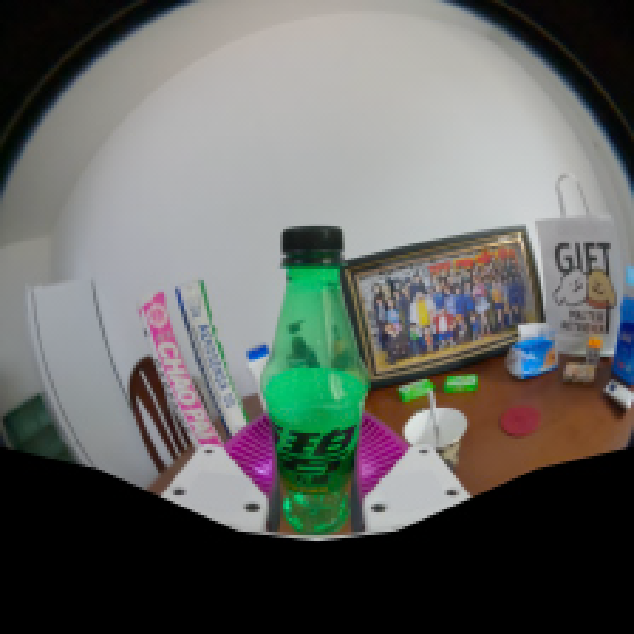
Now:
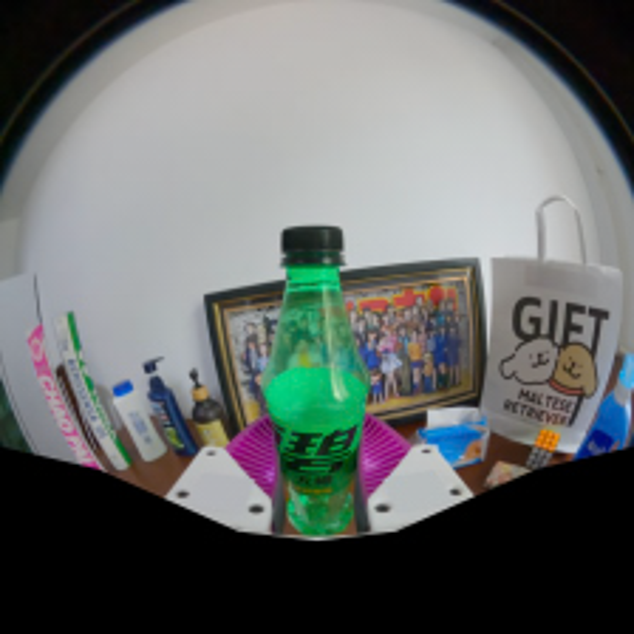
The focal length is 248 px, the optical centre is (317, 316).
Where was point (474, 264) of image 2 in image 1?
[522, 229]
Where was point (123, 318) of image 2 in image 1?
[234, 299]
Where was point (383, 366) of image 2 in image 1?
[477, 308]
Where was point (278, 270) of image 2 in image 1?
[390, 242]
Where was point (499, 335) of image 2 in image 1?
[549, 272]
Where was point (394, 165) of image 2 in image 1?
[457, 161]
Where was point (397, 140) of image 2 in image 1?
[454, 141]
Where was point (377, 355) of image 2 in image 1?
[473, 299]
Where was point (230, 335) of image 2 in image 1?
[361, 295]
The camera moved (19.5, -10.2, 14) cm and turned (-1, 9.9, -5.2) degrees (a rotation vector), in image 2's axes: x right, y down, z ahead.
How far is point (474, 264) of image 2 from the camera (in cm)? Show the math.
Match in image 1: (522, 229)
Lens distortion: too large to triangulate
Depth by eye ≈ 45.9 cm
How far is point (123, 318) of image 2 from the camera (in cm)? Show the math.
Match in image 1: (234, 299)
Lens distortion: too large to triangulate
Depth by eye ≈ 56.7 cm
